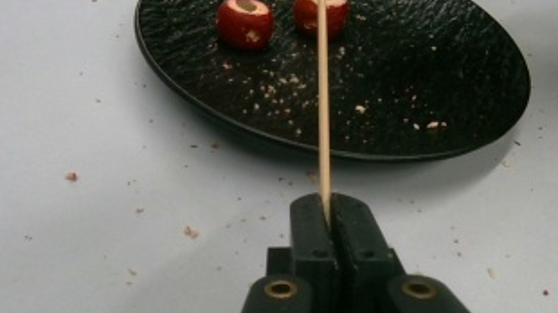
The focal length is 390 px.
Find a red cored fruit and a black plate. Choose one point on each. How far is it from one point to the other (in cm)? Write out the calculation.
Red cored fruit: pixel (245, 18), depth ~ 19.3 cm
Black plate: pixel (431, 81), depth ~ 20.7 cm
Difference across the image ~ 10.1 cm
Depth difference = 20.7 - 19.3 = 1.4 cm
Straight-line distance = sqrt(difference across the image**2 + depth difference**2) = sqrt(10.1**2 + 1.4**2) = 10.2 cm
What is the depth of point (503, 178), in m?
0.183
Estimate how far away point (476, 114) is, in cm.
18.1
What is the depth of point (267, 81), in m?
0.189
